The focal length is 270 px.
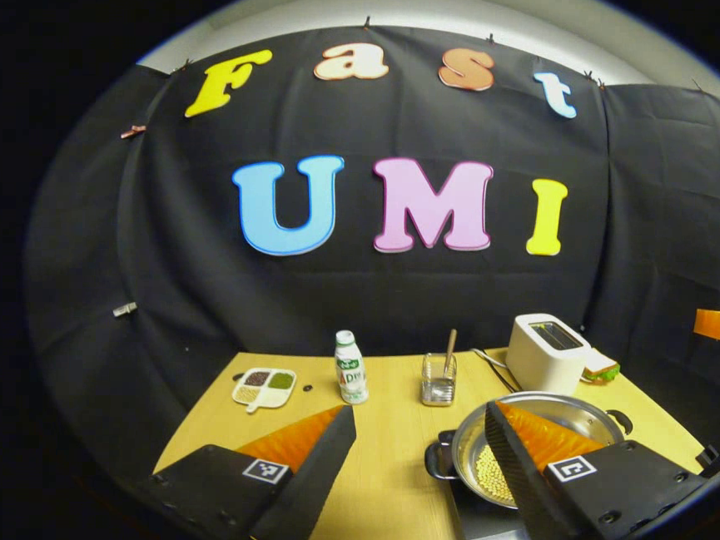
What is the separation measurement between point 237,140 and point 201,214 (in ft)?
0.936

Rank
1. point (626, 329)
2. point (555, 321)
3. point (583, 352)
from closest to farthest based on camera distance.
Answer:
point (583, 352), point (555, 321), point (626, 329)

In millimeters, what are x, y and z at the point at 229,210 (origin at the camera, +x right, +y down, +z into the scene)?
(-414, -209, 744)

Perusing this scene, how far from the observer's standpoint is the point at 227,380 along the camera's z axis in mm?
652

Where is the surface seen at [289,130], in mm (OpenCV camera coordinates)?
(-240, -483, 699)

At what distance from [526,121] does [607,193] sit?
481mm

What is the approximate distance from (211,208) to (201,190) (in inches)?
3.67

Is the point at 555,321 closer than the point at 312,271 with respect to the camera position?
Yes

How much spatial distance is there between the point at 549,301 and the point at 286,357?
3.157 ft

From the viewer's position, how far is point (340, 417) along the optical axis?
12.4cm

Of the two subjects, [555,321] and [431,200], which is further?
[431,200]

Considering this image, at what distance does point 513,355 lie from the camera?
57.7 centimetres

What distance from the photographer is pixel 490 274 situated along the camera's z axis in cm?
78.9

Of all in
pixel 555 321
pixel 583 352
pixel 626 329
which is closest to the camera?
pixel 583 352

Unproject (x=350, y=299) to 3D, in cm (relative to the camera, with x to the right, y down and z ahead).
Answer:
(-3.2, 10.1, 82.1)

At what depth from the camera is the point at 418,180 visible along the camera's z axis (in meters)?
0.731

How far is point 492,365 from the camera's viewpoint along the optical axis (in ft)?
2.064

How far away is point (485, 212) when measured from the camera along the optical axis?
74.2 centimetres

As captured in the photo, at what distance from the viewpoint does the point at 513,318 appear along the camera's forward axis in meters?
0.816

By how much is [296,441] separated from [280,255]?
727 millimetres

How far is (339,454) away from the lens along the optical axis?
105 mm

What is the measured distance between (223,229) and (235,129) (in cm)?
37.5
